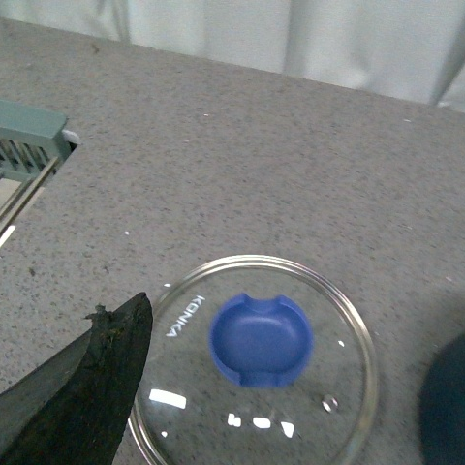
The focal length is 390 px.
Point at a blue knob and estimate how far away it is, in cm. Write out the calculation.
Location: (261, 339)
Edges: (209, 340), (312, 340)
Apparent size = 312 - 209 = 103 px
Real size ≈ 5.9 cm
Depth = focal length × real size / apparent size = 390 × 5.9 / 103 = 22.3 cm
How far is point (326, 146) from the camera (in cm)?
41.1
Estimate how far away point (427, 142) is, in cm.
43.2
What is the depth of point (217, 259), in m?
0.315
